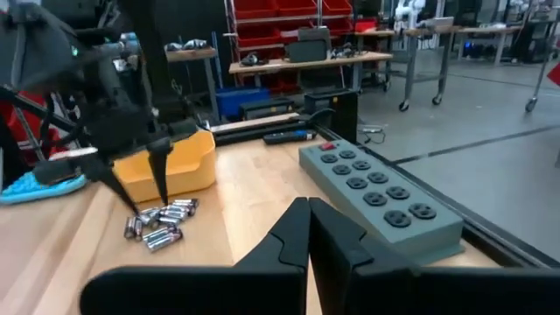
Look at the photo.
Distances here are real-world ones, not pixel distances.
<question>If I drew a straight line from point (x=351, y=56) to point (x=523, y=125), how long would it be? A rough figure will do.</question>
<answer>1.80 metres</answer>
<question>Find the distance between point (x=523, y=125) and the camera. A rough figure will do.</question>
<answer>2.71 metres</answer>
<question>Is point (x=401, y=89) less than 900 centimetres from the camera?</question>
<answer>Yep</answer>
